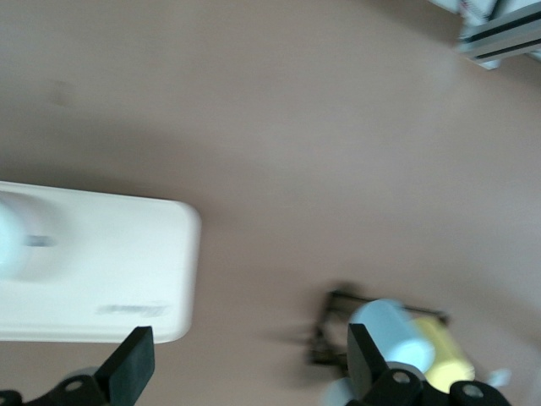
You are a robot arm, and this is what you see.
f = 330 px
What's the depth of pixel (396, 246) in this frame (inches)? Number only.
21.4
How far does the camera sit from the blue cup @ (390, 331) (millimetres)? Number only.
404
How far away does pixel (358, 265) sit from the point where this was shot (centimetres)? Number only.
53.8
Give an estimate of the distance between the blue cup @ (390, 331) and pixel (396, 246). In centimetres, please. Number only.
17.5
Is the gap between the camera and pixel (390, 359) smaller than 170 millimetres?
no
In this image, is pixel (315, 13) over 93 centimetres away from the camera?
no
